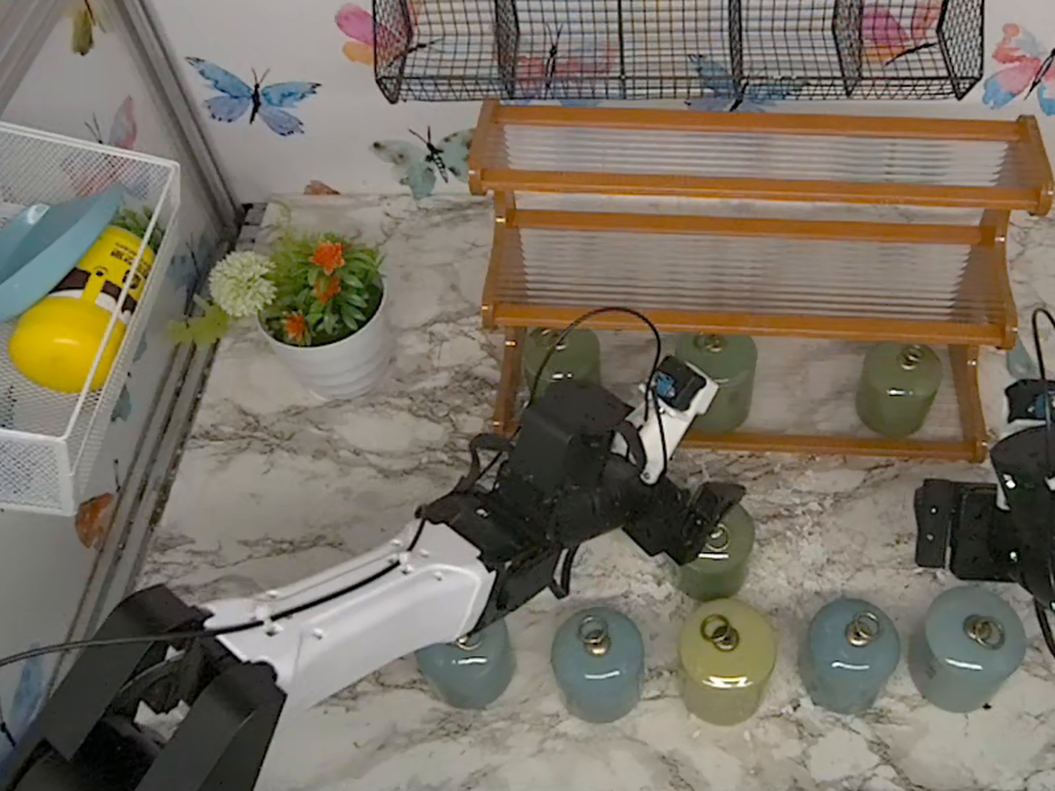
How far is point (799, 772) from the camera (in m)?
0.832
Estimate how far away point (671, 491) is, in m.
0.752
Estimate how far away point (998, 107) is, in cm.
116.4
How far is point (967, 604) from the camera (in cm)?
83.5
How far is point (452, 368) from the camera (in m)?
1.090
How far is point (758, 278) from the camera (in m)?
1.159
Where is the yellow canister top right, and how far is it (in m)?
(727, 651), 0.805 m
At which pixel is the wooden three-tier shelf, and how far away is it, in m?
(840, 282), 1.165 m
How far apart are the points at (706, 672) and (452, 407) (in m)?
0.405
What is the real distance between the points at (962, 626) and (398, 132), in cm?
81.1
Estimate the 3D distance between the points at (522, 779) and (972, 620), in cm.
39.1
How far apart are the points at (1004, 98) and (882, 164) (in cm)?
15.8
